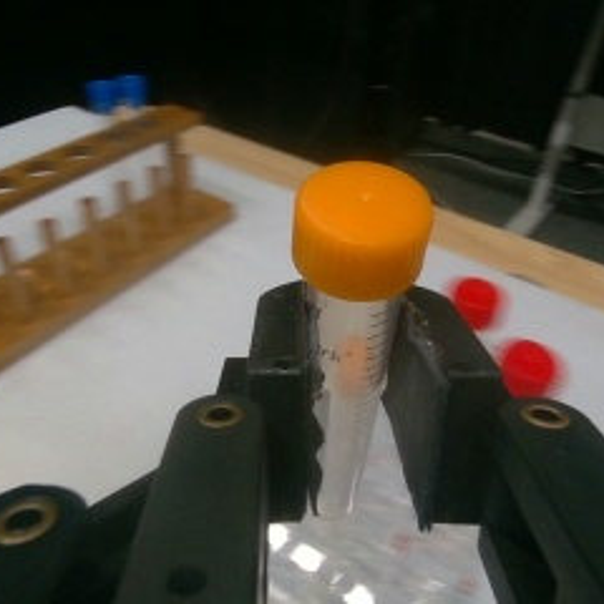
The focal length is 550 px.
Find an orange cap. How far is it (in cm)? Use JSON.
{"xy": [366, 210], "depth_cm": 6.5}
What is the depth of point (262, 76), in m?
1.59
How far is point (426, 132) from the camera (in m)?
2.22
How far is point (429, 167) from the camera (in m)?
1.98
